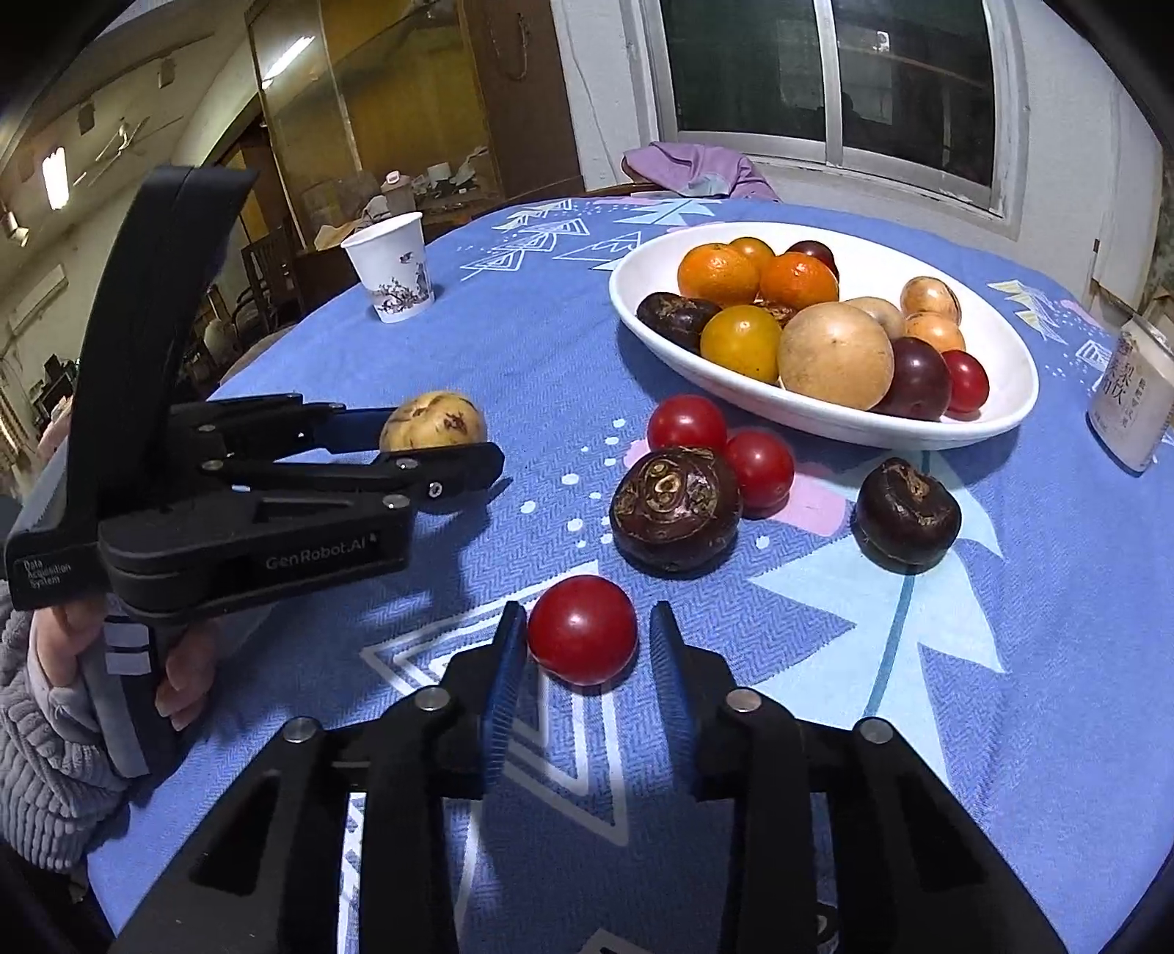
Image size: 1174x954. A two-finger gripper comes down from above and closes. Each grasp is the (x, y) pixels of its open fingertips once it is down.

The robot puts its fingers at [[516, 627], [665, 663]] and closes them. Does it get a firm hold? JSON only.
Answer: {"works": true}

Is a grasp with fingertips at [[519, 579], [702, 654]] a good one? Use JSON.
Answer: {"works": true}

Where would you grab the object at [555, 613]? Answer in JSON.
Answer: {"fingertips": [[508, 671], [671, 612]]}

